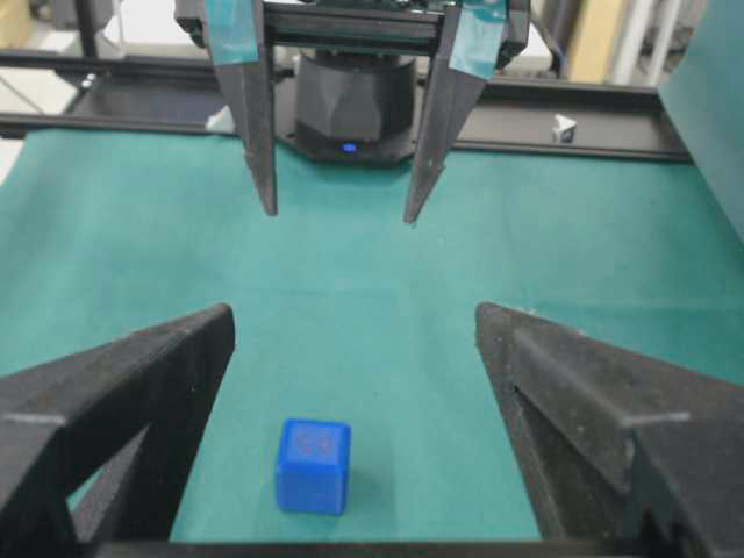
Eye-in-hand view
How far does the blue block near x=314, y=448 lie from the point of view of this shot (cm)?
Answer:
41.0
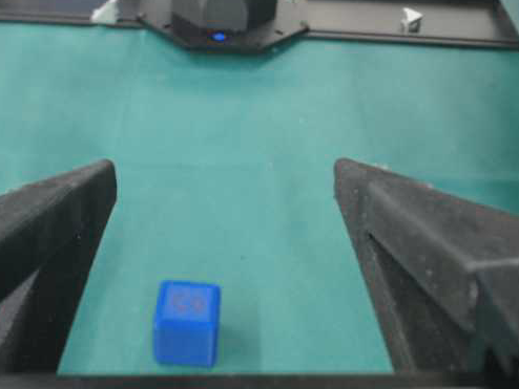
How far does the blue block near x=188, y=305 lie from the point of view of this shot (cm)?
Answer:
41.2
